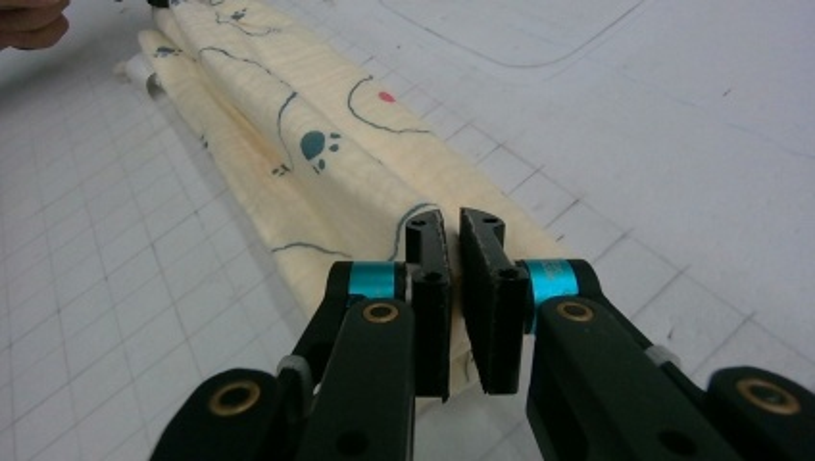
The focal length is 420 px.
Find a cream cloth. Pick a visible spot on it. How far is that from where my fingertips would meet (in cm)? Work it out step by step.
Where the fingertips would meet: at (440, 254), depth ~ 11.2 cm
Cream cloth: at (337, 166), depth ~ 13.2 cm
Ahead = object depth - fingertip depth = 13.2 - 11.2 = 2.0 cm
Right of the fingertips ~ -3.1 cm
Down from the fingertips ~ -2.7 cm
Straight-line distance = sqrt(ahead**2 + right**2 + down**2) = sqrt(2.0**2 + (-3.1)**2 + (-2.7)**2) = 4.6 cm
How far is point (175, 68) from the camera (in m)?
0.246
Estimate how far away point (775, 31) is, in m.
0.162
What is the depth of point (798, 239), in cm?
12.1
